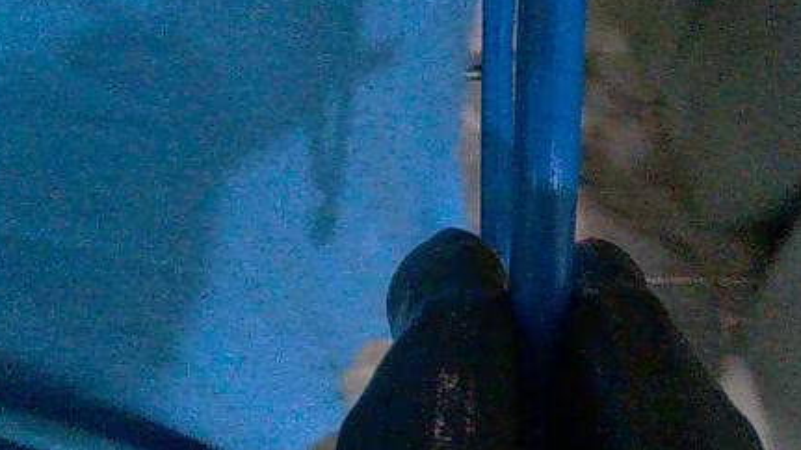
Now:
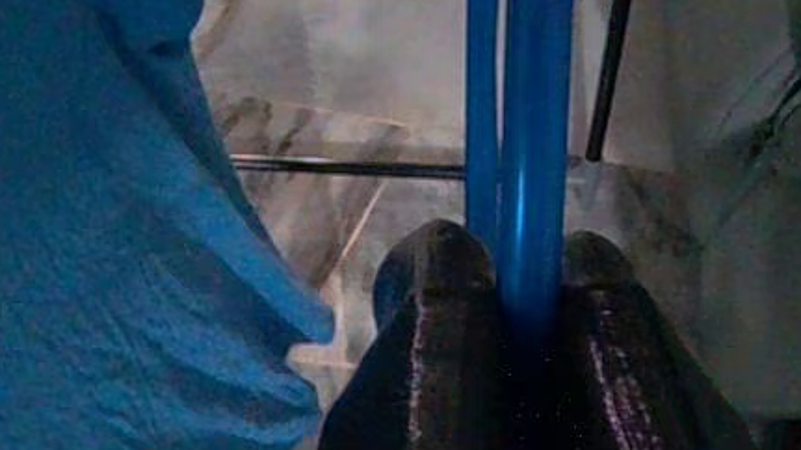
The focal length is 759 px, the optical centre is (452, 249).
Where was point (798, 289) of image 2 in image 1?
[756, 61]
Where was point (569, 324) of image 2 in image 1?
on the gripper
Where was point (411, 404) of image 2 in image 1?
on the gripper
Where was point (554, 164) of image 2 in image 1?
on the gripper
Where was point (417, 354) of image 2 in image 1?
on the gripper
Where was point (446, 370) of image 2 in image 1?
on the gripper
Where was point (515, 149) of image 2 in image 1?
on the gripper
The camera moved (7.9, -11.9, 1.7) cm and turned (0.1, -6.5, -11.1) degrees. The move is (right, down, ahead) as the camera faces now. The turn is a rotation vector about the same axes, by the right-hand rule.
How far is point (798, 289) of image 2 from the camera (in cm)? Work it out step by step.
Match in image 1: (756, 61)
Lens distortion: small
With the camera's turn undone = (756, 61) rotated by (-0.1, 6.5, 11.1) degrees = (894, 126)
Shift in y = 126 − 289 = -163 px
Pixels from centre = 126 − 249 = -123 px
Depth = (focal length × move down − pixels from centre × move ahead) / shift = (759 × (-11.9) − (-123) × 1.7) / (-163) = (-9032.1 − (-209.1)) / (-163) = -8823 / (-163) = 54.1 cm
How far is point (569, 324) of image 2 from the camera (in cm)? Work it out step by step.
Match in image 1: it moves with the camera, so can't triangulate
Depth by eye ≈ 7.5 cm
